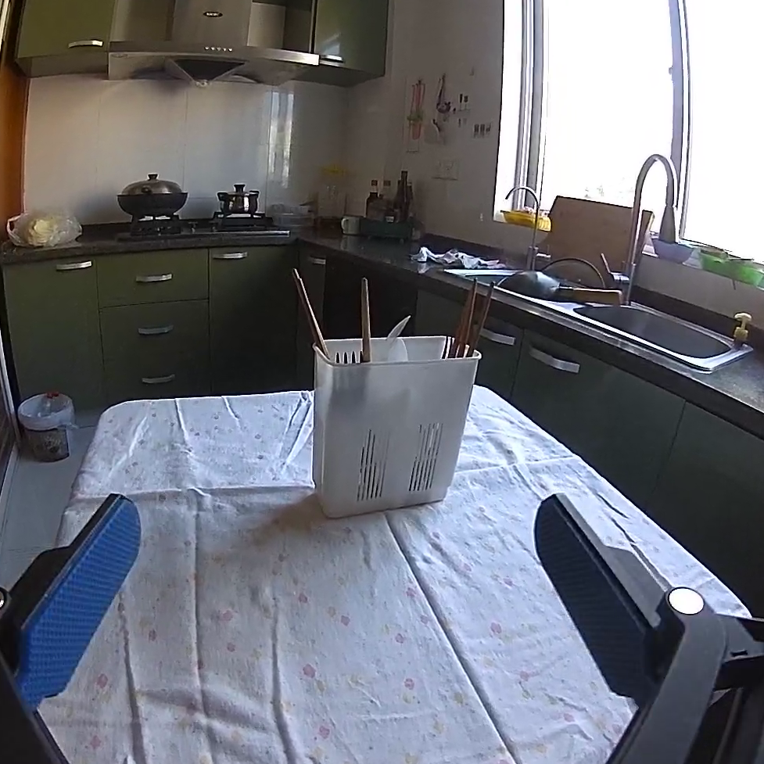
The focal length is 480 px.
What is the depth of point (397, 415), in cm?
40.8
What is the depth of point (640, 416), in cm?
72.3
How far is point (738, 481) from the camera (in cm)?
54.6
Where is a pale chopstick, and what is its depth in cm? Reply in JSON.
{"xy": [324, 346], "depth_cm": 41.4}
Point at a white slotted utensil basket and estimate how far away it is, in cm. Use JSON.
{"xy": [389, 424], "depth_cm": 41.0}
